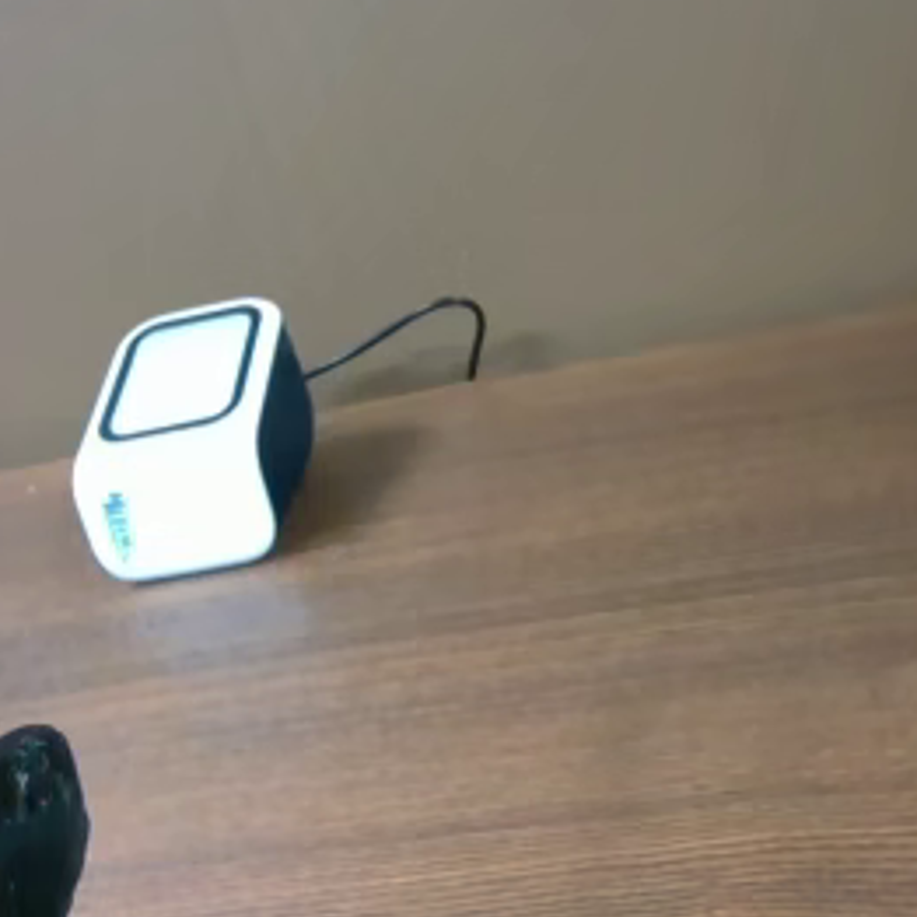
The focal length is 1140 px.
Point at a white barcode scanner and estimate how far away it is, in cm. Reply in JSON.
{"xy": [201, 425], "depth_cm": 51.1}
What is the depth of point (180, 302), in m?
0.659
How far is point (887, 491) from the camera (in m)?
0.461
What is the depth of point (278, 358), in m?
0.549
